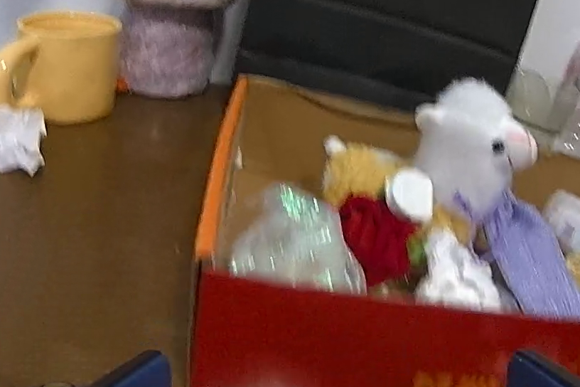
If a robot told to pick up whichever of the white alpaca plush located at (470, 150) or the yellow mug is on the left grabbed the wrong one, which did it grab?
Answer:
the white alpaca plush
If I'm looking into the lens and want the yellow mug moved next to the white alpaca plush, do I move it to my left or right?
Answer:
left
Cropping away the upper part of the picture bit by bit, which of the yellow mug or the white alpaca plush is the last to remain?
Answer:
the white alpaca plush
